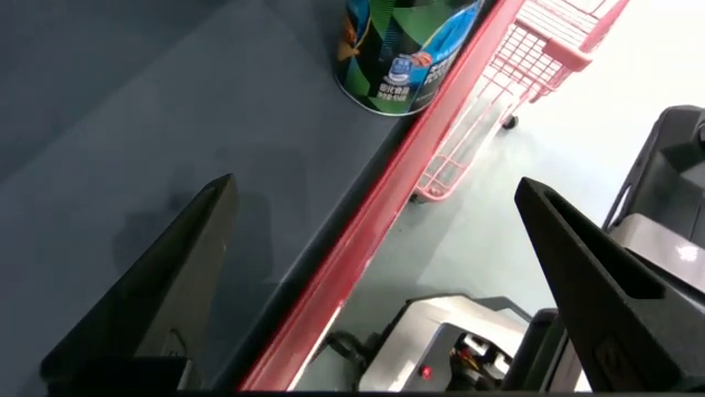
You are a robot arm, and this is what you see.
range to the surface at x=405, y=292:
118 centimetres
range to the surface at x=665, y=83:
154 centimetres
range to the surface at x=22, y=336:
15 centimetres
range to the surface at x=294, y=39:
23 centimetres
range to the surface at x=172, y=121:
19 centimetres
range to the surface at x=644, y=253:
36 centimetres
